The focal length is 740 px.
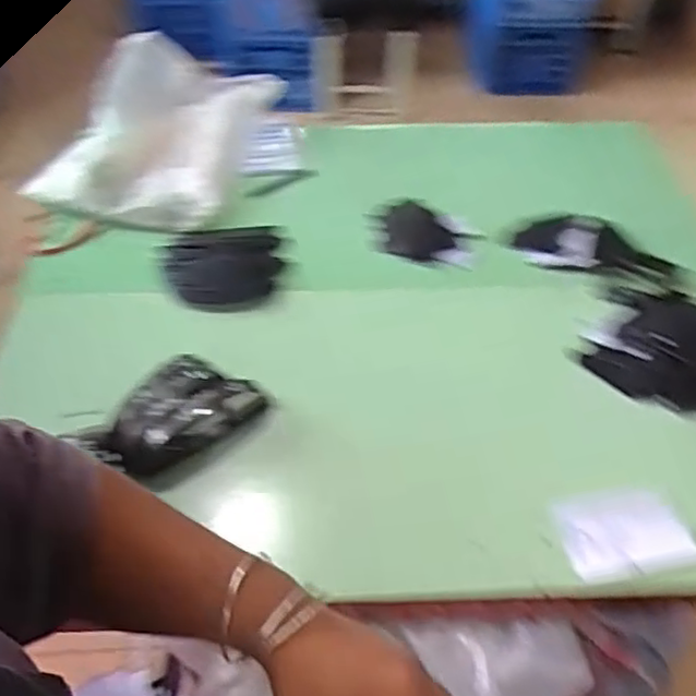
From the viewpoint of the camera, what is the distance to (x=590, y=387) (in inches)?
43.46

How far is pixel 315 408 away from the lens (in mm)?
1184

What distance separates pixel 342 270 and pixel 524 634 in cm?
59.7

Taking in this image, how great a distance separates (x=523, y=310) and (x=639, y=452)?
0.27m

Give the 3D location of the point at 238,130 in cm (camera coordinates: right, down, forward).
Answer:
(-18.4, -36.6, 124.3)

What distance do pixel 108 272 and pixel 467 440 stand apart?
616 mm

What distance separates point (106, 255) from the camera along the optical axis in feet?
3.71

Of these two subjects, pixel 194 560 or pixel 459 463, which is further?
pixel 459 463

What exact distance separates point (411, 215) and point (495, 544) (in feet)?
1.80

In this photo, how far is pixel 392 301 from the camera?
1.18m

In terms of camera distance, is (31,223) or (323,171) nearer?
(31,223)

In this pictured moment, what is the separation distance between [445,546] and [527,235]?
20.88 inches

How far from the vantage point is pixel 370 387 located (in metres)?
1.20

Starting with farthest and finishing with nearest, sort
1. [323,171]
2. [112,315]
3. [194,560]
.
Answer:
[323,171]
[112,315]
[194,560]

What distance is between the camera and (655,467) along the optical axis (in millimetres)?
1065

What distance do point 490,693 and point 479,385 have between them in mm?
495

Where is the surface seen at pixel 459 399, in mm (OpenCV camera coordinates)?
(180, 83, 1194)

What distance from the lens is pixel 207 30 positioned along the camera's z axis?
82.72 inches

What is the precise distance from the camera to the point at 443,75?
255.4 centimetres

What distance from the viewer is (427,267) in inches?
47.22

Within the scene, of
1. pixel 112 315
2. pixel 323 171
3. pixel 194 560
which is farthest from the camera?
pixel 323 171

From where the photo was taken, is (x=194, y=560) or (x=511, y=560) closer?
(x=194, y=560)

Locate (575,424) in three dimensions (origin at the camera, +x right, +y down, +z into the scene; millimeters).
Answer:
(345, 117, 1125)
